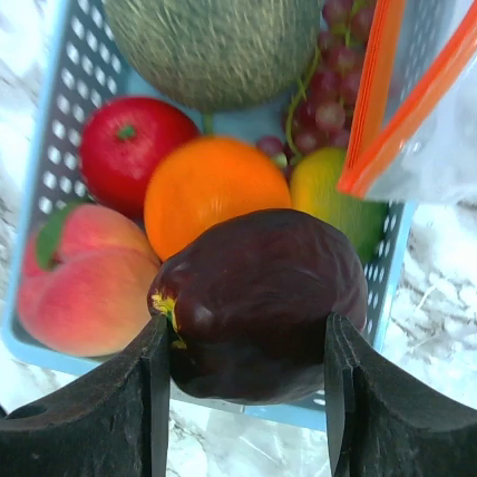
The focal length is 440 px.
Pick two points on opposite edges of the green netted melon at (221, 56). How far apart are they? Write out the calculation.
True size ≈ 10.3 cm
Edges: (124, 56), (310, 56)
Apparent size = 310 - 124 = 186 px
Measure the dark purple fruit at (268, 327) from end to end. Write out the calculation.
True size ≈ 6.4 cm
Edges: (235, 218), (291, 402)
Apparent size = √((291 - 235)² + (402 - 218)²) = 192 px
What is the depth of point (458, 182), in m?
0.308
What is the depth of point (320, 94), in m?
0.269
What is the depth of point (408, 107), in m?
0.141
